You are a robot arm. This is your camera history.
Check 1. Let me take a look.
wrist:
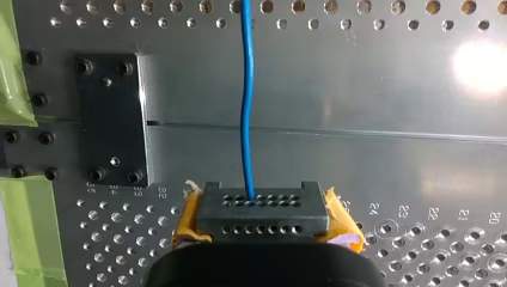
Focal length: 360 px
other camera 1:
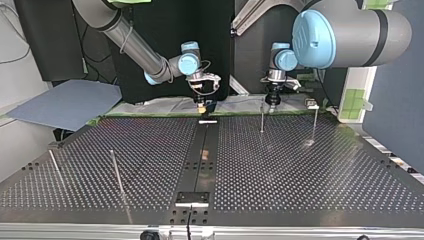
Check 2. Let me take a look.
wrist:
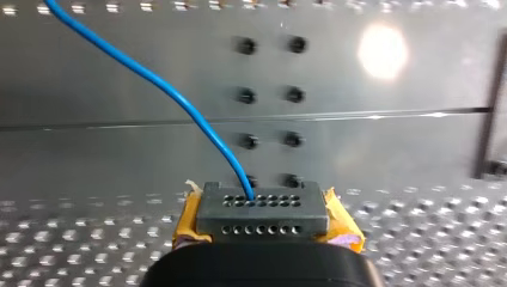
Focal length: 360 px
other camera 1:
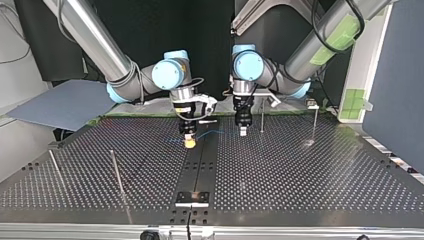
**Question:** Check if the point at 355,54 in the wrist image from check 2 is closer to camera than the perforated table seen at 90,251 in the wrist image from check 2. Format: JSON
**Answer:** {"estimate": true}

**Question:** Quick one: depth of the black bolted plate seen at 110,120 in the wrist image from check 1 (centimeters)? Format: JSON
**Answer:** {"estimate_cm": 26.6}

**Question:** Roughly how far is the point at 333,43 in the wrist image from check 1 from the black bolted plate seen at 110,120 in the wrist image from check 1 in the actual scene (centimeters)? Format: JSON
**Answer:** {"estimate_cm": 16.6}

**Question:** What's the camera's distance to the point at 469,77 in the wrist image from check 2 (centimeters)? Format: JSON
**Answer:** {"estimate_cm": 22.9}

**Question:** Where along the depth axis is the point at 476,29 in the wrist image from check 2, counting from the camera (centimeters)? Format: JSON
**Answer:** {"estimate_cm": 22.0}

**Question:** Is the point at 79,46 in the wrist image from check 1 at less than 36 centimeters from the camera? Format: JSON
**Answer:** {"estimate": true}

